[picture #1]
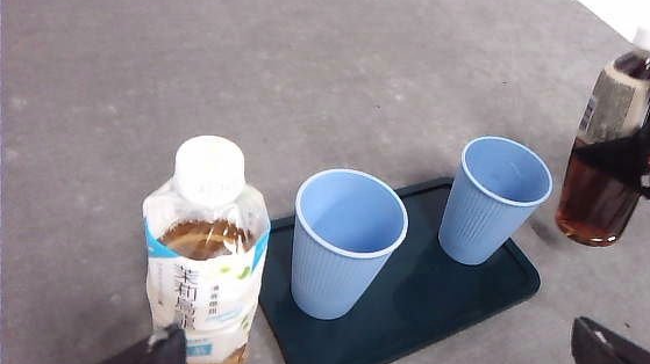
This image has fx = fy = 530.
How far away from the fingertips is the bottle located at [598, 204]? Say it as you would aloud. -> four hundred forty-five millimetres
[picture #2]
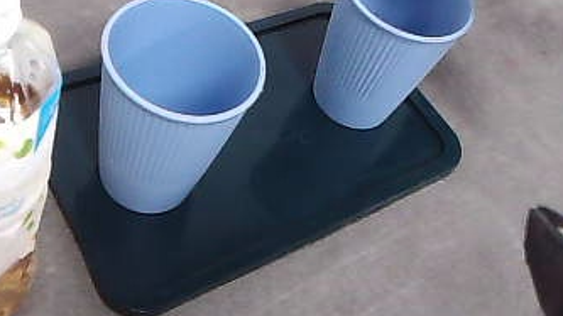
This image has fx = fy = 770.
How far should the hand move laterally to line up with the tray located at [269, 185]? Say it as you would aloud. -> right thirteen millimetres
